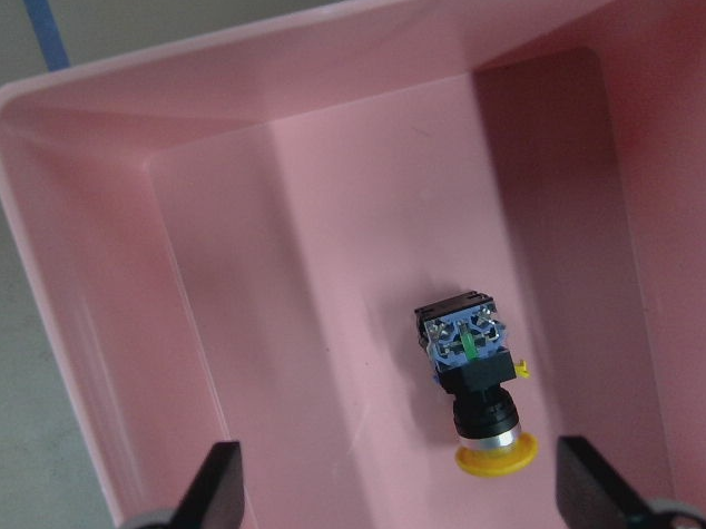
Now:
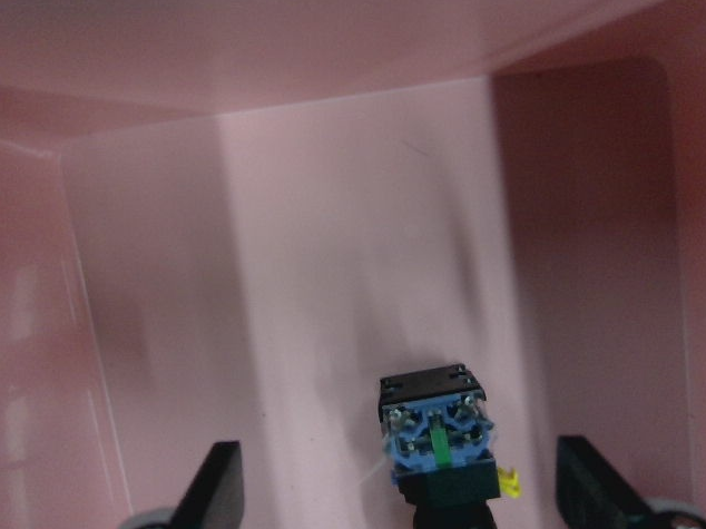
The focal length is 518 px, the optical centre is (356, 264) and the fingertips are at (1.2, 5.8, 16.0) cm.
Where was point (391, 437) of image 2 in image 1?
[433, 344]
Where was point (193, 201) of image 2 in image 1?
[257, 190]
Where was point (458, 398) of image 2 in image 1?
[478, 309]
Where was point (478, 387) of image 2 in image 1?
[491, 299]
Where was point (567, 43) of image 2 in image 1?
[527, 44]
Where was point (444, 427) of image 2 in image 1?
[470, 332]
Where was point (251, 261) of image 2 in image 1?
[306, 232]
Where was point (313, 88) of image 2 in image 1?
[344, 95]
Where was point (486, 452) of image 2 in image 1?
[502, 347]
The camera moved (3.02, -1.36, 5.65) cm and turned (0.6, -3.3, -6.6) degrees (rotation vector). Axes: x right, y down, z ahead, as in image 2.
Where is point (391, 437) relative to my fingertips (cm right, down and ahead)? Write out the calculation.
Same point in image 1: (433, 344)
Lens distortion: small
Corrected for the turn = (433, 344) rotated by (-0.6, 3.3, 6.6) degrees = (454, 361)
Disparity in y = 361 - 437 = -76 px
Pixels from centre = 361 - 264 = 97 px
Depth = (focal length * move down - pixels from centre * move ahead) / disparity = (518 * (-1.36) - 97 * 5.65) / (-76) = (-704.48 - 548.05) / (-76) = -1252.53 / (-76) = 16.5 cm
Right of the camera = (x - centre x) * depth / focal length = (391 - 356) * 16.5 / 518 = 1.1 cm
Down from the camera = (y - centre y) * depth / focal length = (437 - 264) * 16.5 / 518 = 5.5 cm
From the fingertips = (right, down, depth) - fingertips = (1.1, 5.5, 16.5) - (1.2, 5.8, 16.0) = (-0.1, -0.3, 0.5) cm
Between the fingers? yes
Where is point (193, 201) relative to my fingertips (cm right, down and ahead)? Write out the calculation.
Same point in image 1: (257, 190)
Lens distortion: small
Corrected for the turn = (257, 190) rotated by (-0.6, 3.3, 6.6) degrees = (296, 187)
Disparity in x = 296 - 193 = 103 px
Pixels from centre = 296 - 356 = -60 px
Depth = (focal length * move right - pixels from centre * move ahead) / disparity = (518 * 3.02 - (-60) * 5.65) / 103 = (1564.36 - (-339)) / 103 = 1903.36 / 103 = 18.5 cm
Right of the camera = (x - centre x) * depth / focal length = (193 - 356) * 18.5 / 518 = -5.8 cm
Down from the camera = (y - centre y) * depth / focal length = (201 - 264) * 18.5 / 518 = -2.2 cm
From the fingertips = (right, down, depth) - fingertips = (-5.8, -2.2, 18.5) - (1.2, 5.8, 16.0) = (-7.0, -8.0, 2.5) cm
Between the fingers? no
